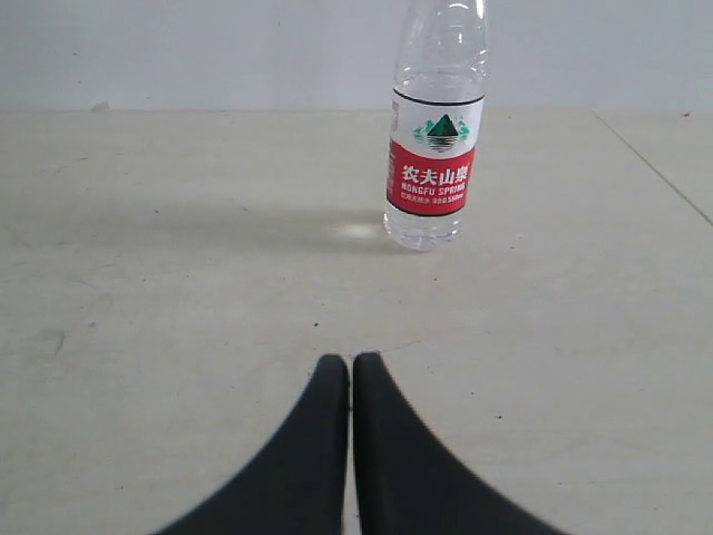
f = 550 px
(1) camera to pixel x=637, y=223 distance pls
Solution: 48.2 cm from the camera.
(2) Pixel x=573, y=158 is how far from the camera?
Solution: Close to 58.0 cm.
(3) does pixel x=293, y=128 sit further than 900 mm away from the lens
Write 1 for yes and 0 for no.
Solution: 0
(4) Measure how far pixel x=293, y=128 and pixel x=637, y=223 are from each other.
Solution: Close to 36.4 cm.
